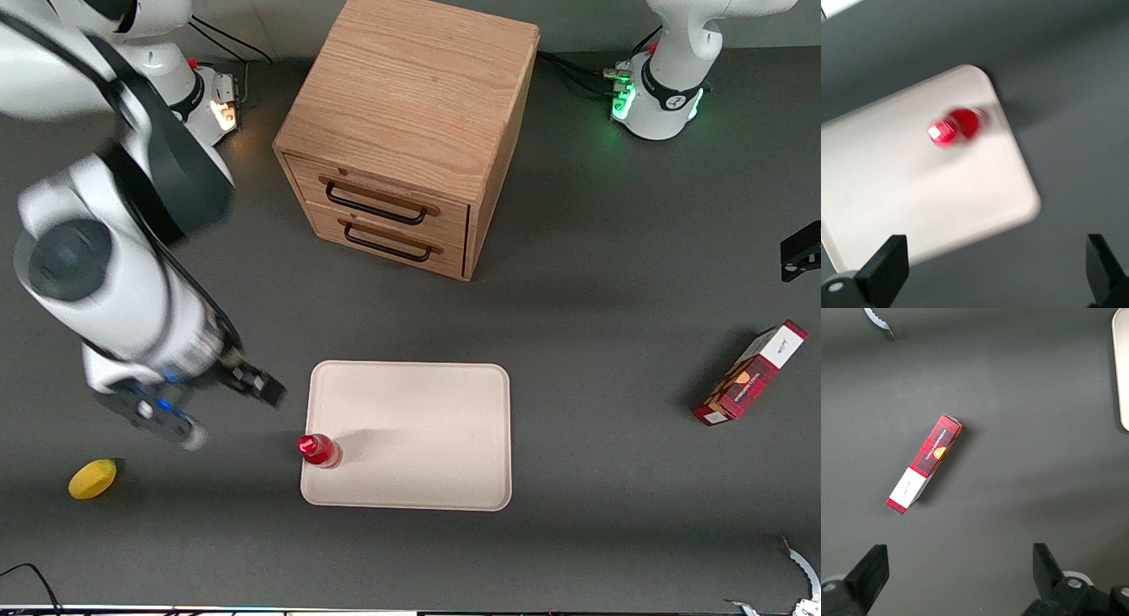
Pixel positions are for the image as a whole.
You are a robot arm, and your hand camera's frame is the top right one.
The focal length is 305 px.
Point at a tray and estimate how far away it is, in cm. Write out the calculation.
Position in the image: (898, 183)
Edge pixels: (878, 100), (942, 252)
Apparent size = √((942 − 878)² + (252 − 100)²) = 165 px
Actual size ≈ 27.2 cm
Depth = focal length × actual size ÷ apparent size = 305 × 27.2 ÷ 165 = 50.3 cm
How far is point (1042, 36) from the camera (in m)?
0.466
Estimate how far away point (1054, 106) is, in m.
0.477
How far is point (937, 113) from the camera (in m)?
0.485
